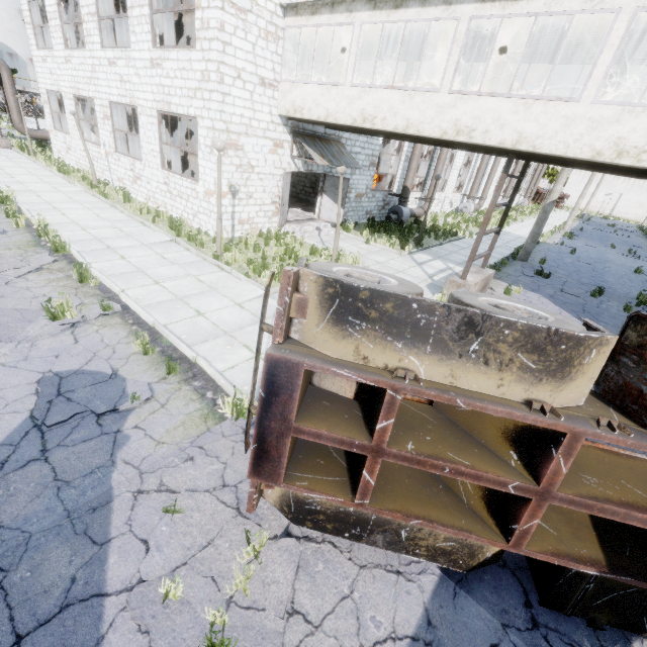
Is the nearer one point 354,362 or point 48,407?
point 354,362

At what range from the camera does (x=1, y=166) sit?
1716 centimetres

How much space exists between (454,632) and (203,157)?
13464 millimetres

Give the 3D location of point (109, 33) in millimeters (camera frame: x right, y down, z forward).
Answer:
(-13931, -18872, 21078)

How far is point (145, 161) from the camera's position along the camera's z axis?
46.8ft

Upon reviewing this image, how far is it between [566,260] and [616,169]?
15.2m

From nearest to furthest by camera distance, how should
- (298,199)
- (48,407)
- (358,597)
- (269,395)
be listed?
(269,395) < (358,597) < (48,407) < (298,199)

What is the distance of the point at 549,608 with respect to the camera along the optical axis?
3410 mm

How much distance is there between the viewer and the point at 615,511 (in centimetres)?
273

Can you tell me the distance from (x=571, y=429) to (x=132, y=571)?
4177 mm

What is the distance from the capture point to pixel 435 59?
1142 cm

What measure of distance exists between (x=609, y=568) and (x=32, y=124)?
57736 mm

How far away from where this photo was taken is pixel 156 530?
3.41 metres

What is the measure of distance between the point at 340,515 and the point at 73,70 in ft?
76.5

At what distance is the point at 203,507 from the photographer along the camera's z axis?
3746 millimetres

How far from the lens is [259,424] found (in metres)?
3.00

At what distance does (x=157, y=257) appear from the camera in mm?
9969

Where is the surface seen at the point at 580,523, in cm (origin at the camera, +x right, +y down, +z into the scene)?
(272, 211, 342)

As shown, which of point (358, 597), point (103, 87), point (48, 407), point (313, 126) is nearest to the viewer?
point (358, 597)

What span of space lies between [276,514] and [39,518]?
2478mm

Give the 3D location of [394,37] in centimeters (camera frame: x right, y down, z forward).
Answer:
(265, -1061, 1202)

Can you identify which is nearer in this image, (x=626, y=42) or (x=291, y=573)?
(x=291, y=573)

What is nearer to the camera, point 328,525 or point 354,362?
point 354,362
